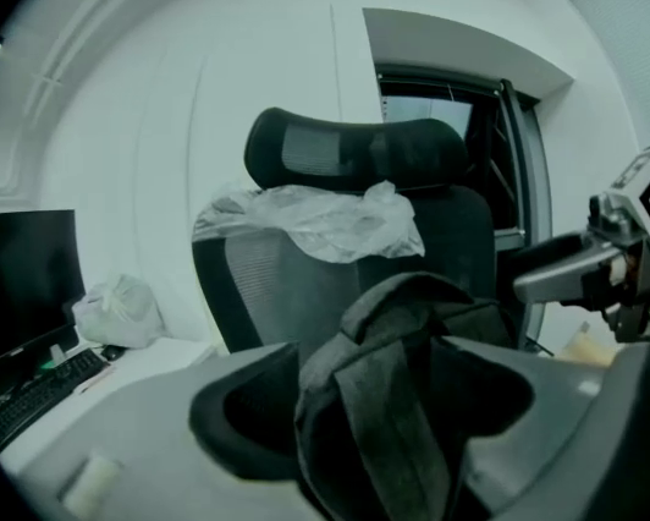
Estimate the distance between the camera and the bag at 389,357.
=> 13.1 centimetres
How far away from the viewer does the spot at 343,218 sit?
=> 24.6 centimetres
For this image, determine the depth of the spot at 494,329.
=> 13.3 centimetres
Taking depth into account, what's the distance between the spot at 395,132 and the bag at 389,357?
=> 34.1 centimetres
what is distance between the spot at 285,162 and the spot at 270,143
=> 3.1 centimetres
